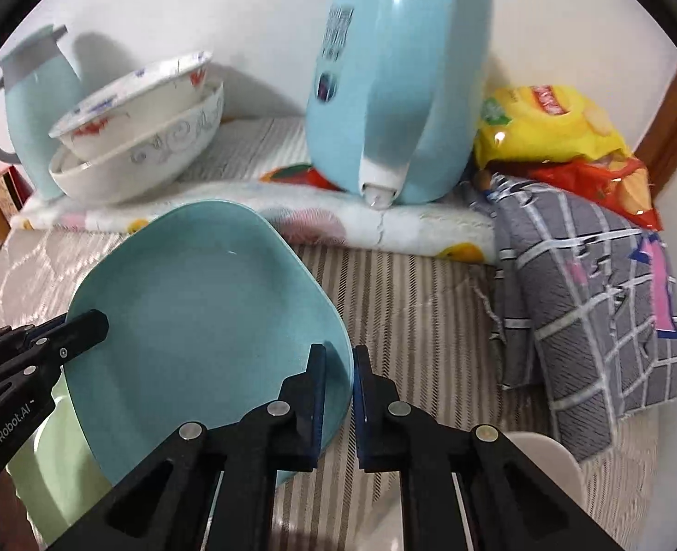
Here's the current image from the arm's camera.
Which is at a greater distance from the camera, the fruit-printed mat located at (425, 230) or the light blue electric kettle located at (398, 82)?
The fruit-printed mat is more distant.
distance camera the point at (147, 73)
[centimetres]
Around 21.2 centimetres.
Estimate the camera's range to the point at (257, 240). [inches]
About 5.7 inches.
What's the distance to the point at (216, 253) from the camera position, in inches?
The point at (216, 253) sits about 6.0 inches away.
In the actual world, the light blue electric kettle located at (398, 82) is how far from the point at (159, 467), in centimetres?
14.8 centimetres or so.
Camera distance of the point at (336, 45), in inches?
The camera is 5.4 inches from the point at (336, 45).
